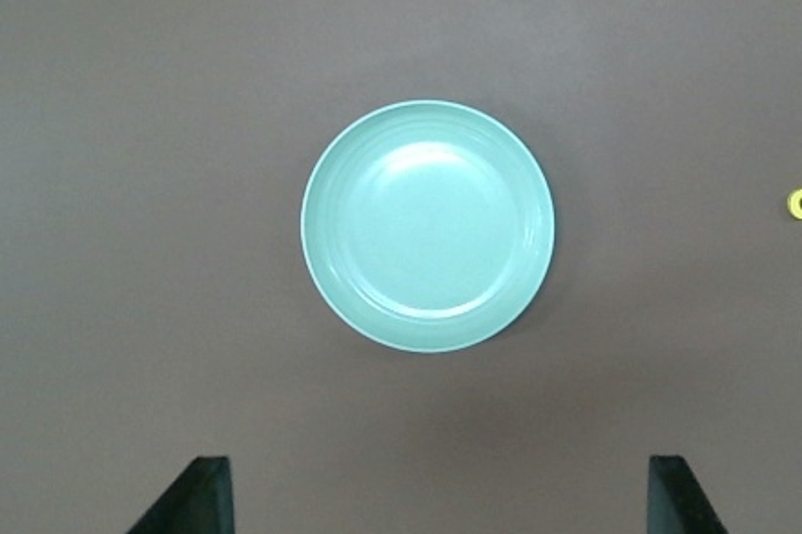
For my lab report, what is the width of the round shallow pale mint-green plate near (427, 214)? 19.6 centimeters
